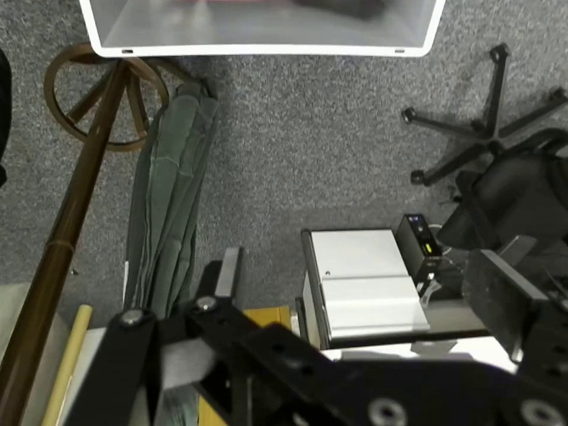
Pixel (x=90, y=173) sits 73 cm from the camera.
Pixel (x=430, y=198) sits 209 cm from the camera.
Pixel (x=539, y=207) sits 140 cm from the camera.
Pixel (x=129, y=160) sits 174 cm from the camera.
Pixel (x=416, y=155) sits 188 cm from the camera.
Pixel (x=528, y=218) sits 143 cm from the camera.
